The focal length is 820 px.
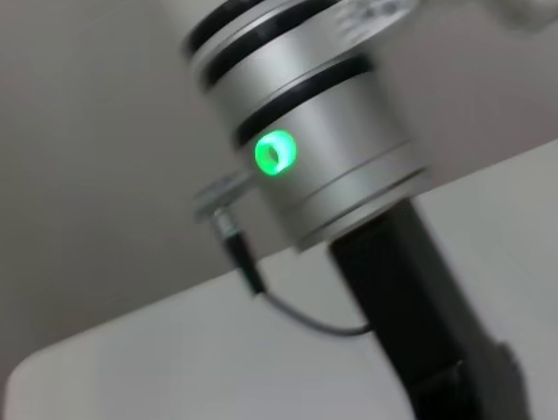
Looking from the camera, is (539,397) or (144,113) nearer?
(539,397)

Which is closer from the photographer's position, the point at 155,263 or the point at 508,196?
the point at 508,196

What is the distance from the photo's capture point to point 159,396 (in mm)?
656

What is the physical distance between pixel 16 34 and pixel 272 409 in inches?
23.03

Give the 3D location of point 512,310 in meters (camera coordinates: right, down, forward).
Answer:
(0.174, 0.075, 0.602)

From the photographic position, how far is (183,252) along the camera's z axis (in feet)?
3.618

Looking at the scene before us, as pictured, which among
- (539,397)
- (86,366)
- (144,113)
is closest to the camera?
(539,397)

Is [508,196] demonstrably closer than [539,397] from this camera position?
No

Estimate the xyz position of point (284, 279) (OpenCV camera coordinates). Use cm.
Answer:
(0.5, 6.2, 73.4)

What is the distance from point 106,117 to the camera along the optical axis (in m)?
1.015

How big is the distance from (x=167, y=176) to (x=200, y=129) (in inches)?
3.12

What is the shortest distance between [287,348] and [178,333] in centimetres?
12.3

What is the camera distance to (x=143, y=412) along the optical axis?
0.646m

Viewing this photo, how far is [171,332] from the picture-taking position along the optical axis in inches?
28.90

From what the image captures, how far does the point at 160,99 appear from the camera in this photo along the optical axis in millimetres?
997

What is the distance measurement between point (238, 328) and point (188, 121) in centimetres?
37.8

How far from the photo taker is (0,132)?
1032mm

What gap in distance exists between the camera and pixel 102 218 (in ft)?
3.569

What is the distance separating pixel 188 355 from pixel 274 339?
79 mm

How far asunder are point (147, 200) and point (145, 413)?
46.4cm

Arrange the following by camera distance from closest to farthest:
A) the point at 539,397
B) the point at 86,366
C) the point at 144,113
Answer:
the point at 539,397 < the point at 86,366 < the point at 144,113

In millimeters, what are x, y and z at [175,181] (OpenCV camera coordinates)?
(-130, -36, 1053)

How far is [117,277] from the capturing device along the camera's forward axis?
3.712ft
